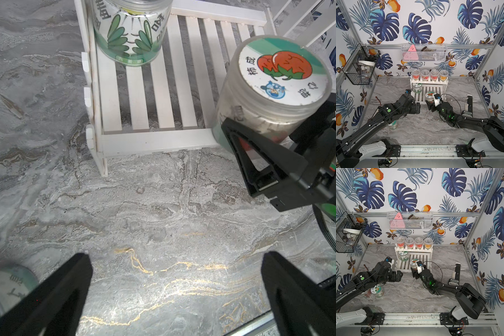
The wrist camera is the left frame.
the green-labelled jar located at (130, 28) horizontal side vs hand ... left
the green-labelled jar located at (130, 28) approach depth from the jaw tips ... 15.4 cm
